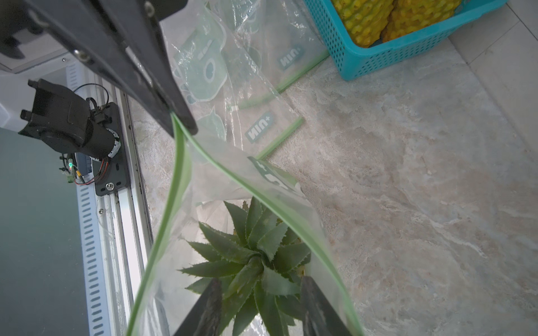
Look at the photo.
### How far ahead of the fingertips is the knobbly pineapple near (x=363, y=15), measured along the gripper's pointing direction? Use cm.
Around 34.3cm forward.

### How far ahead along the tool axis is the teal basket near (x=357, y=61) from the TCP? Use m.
It's 0.315m.

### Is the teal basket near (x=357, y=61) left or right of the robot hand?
Easy: right.

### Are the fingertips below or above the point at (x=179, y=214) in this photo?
In the photo, the fingertips are below the point at (x=179, y=214).

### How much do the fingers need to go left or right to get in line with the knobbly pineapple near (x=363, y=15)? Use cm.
Something like 17.2cm to the right.

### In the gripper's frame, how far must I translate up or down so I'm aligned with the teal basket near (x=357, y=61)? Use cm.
Shift 11.2cm up.

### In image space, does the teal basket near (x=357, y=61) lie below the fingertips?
No.

